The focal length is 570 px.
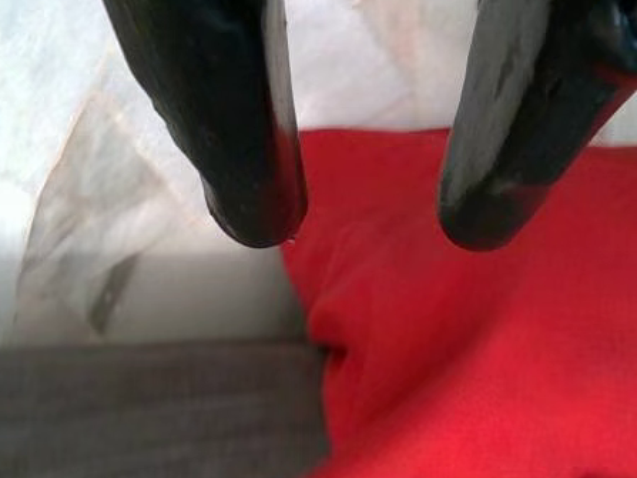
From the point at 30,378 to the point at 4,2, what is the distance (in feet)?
1.475

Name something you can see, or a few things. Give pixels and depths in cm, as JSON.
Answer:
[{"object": "pillow", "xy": [549, 374], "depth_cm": 17.5}]

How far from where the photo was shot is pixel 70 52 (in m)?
0.634

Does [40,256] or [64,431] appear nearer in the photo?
[64,431]

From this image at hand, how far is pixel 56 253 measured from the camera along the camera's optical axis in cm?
66.7

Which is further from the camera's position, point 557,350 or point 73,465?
point 73,465

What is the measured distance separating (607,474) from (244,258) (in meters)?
0.550

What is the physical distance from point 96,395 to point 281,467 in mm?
121

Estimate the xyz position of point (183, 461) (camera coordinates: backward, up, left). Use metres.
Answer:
(-0.291, -0.114, 0.069)

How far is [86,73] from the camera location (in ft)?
2.096

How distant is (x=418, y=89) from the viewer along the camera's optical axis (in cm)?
68.2

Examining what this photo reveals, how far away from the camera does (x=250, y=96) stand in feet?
0.206

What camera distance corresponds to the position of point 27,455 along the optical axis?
0.292 meters

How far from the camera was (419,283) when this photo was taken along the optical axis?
235 mm

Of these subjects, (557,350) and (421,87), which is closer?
(557,350)

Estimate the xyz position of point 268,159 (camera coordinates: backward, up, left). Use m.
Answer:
(-0.073, 0.010, 0.006)

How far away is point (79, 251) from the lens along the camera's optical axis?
670 millimetres

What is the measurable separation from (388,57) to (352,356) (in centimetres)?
47.8
